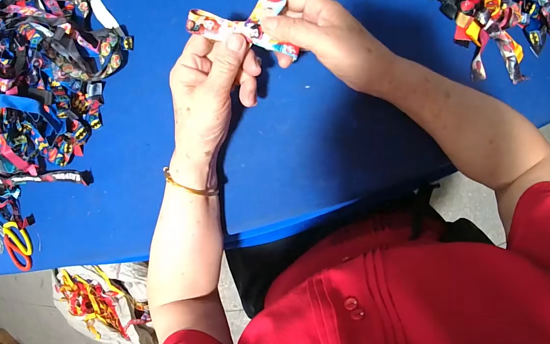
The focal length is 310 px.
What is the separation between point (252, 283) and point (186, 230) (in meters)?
0.206

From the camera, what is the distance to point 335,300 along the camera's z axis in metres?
0.269

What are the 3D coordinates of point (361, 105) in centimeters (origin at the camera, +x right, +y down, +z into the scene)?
(9.6, -7.1, 31.9)

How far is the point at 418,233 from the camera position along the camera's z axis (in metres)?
0.380

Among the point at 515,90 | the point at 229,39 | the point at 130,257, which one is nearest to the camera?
the point at 229,39

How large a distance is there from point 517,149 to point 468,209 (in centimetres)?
90.9

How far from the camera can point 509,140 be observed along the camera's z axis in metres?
0.246

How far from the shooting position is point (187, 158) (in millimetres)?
297

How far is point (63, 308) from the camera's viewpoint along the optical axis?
3.534 feet

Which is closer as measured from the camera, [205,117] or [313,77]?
[205,117]

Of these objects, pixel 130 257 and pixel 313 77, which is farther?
pixel 130 257

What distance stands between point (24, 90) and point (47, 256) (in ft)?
1.064

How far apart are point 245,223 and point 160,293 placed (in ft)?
0.463

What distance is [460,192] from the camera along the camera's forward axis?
3.271 ft

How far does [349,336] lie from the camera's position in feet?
0.758

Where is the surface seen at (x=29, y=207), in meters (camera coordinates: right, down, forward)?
(-0.471, 0.078, 0.448)

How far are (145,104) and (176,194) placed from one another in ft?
0.477

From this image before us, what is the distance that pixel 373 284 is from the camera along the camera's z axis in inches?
10.09

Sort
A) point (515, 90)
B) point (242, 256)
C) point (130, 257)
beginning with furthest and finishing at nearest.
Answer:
point (242, 256) → point (130, 257) → point (515, 90)

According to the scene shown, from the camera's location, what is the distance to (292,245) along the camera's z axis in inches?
17.99

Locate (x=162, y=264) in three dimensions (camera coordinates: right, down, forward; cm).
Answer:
(-13.1, 11.1, 33.3)

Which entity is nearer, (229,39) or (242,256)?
(229,39)

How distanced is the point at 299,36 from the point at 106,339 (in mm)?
1518
